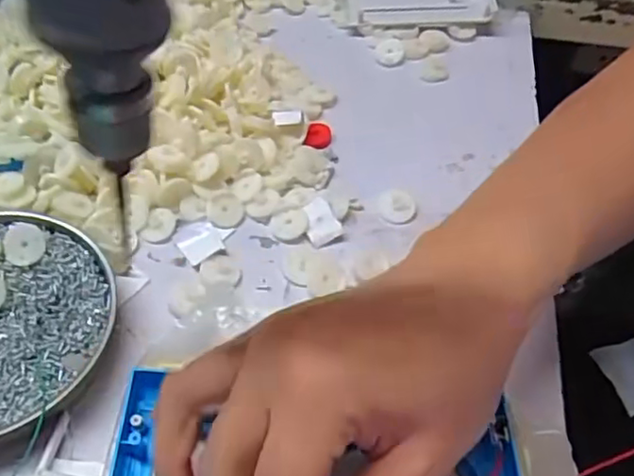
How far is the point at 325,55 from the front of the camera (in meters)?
0.514

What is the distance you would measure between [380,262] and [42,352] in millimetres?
193

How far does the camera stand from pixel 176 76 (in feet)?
1.367

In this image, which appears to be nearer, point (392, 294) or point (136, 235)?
point (392, 294)

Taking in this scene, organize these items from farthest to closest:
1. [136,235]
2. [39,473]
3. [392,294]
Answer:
[136,235]
[39,473]
[392,294]

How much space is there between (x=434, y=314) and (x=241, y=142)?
0.223 metres

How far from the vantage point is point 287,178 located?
1.321ft

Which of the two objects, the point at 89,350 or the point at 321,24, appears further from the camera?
the point at 321,24

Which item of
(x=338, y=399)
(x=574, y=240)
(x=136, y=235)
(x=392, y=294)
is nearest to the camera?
(x=338, y=399)

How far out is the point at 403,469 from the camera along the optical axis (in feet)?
0.673

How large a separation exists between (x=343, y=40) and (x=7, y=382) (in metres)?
0.373

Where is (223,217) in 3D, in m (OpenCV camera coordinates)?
(-0.058, -0.013, 0.385)

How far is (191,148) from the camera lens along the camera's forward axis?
39.4 centimetres

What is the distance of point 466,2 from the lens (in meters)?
0.540

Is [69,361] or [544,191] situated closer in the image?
[544,191]

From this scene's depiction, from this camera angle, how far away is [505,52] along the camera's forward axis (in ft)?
1.723

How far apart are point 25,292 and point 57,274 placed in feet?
0.062

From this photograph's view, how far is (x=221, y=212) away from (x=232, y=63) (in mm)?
133

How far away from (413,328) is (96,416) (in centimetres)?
18.1

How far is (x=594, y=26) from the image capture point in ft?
1.910

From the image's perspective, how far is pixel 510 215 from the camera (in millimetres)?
257

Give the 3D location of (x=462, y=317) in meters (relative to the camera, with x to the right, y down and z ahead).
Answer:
(0.048, 0.027, 0.214)

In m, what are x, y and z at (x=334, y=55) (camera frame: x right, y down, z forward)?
(0.014, -0.150, 0.516)
